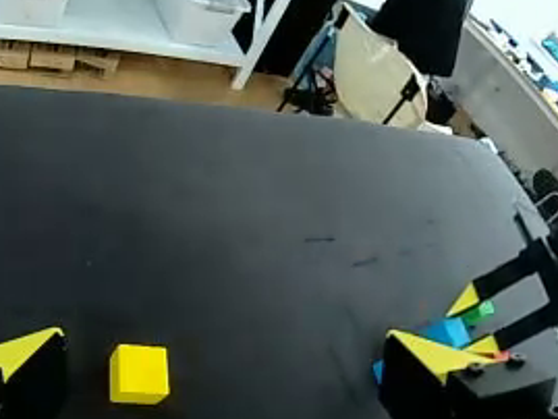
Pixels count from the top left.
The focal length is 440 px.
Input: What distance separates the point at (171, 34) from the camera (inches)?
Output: 63.5 in
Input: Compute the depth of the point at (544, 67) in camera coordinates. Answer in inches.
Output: 101.3 in
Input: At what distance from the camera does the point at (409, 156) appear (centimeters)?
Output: 63.9 cm
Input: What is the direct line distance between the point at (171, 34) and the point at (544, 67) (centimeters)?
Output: 254.5 cm
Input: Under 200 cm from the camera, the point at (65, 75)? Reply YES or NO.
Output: YES
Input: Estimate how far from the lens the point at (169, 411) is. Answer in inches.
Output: 10.0 in
